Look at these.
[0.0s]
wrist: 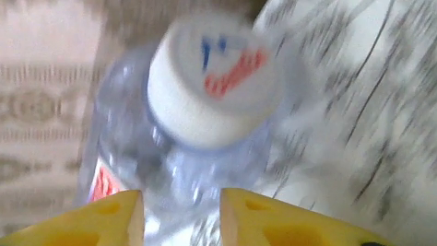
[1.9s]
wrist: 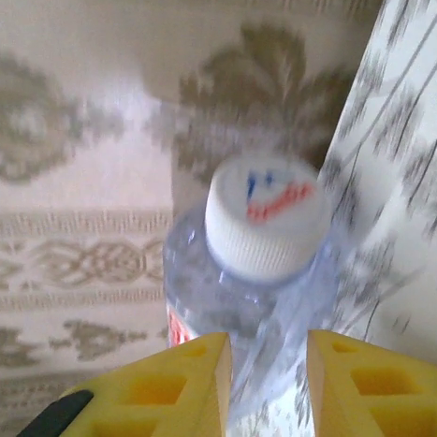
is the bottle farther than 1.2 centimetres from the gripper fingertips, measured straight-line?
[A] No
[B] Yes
[B] Yes
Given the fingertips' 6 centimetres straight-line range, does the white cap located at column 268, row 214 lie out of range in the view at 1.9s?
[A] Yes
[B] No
[B] No
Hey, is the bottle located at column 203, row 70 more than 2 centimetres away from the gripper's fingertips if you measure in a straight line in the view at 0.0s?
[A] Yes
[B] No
[A] Yes
